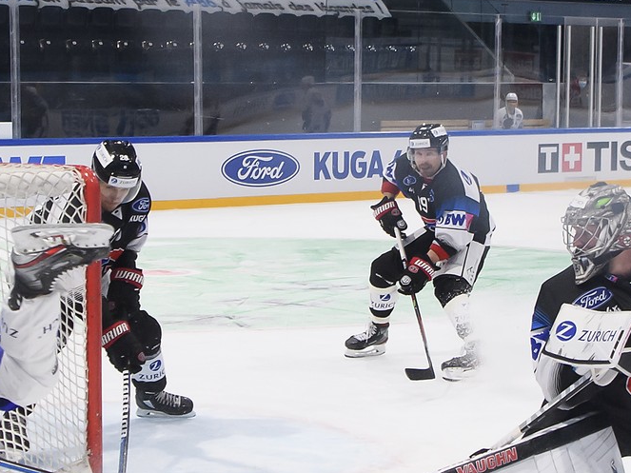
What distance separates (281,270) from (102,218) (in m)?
4.21

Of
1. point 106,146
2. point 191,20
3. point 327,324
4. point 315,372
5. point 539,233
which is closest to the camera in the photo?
point 106,146

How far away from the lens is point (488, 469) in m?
3.26

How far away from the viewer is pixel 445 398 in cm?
518

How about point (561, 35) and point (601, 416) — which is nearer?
point (601, 416)

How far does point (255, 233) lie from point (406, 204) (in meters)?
2.63

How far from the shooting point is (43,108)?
12256mm

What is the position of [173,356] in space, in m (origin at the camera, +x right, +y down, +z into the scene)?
(-0.65, 0.55, 5.96)

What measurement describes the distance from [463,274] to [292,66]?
8.16 m

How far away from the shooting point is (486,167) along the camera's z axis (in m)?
14.5

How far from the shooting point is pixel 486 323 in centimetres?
678

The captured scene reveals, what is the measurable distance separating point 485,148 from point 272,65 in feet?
8.79

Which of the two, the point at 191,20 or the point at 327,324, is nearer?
the point at 327,324

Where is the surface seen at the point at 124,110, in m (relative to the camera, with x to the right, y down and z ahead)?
(-1.87, -1.23, 12.59)

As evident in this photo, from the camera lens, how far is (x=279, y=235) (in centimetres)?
1052

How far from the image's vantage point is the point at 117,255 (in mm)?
4607

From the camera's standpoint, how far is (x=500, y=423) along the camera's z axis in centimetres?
476

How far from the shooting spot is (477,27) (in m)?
14.6

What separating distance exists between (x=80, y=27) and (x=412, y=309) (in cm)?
813

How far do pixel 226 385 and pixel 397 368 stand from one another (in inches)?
32.7

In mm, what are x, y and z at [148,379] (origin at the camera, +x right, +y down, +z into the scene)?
(-622, 533, 4826)

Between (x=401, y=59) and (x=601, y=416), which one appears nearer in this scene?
(x=601, y=416)

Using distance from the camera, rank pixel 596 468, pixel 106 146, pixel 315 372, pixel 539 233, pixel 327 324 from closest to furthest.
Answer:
1. pixel 596 468
2. pixel 106 146
3. pixel 315 372
4. pixel 327 324
5. pixel 539 233
